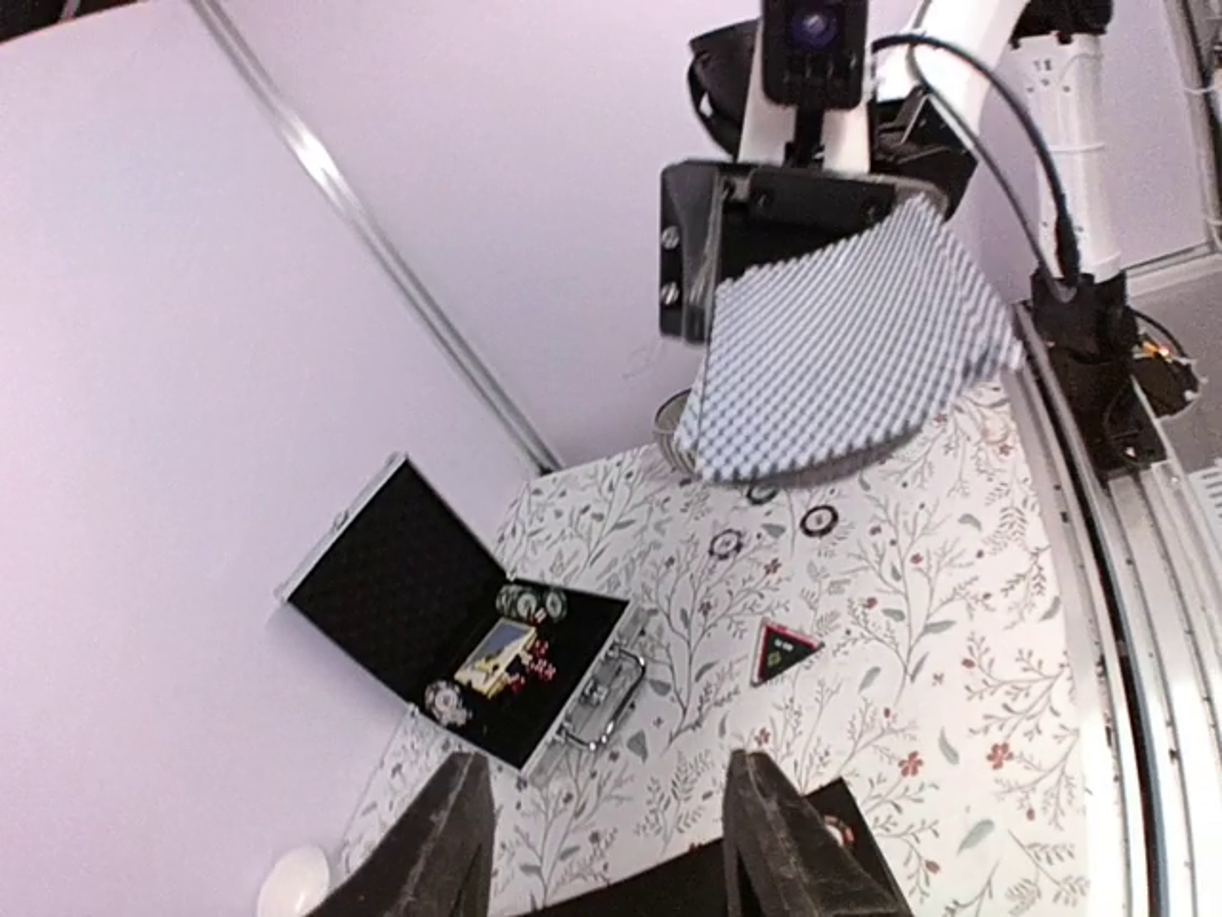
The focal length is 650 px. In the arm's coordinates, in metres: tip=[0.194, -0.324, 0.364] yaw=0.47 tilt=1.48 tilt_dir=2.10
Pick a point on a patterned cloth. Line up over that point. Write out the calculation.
Patterned cloth: pixel (842, 344)
Spot straight below the gripper: below the picture
Gap right in the picture: about 0.067 m
Gap up in the picture: about 0.088 m
Picture right, in the arm's axes = (cos(yaw), sin(yaw)) = (cos(0.47), sin(0.47)) = (0.892, 0.453)
Picture up, in the arm's axes = (-sin(yaw), cos(yaw)) = (-0.453, 0.892)
Move = gap right * picture right + gap up * picture up = 0.067 * (0.892, 0.453) + 0.088 * (-0.453, 0.892) = (0.020, 0.109) m
Goal = tip + move = (0.194, -0.324) + (0.020, 0.109) = (0.214, -0.215) m
Length of the move = sqrt(0.020^2 + 0.109^2) = 0.111 m
Already lined up (within 0.02 m)? 0.111 >= 0.02, so no
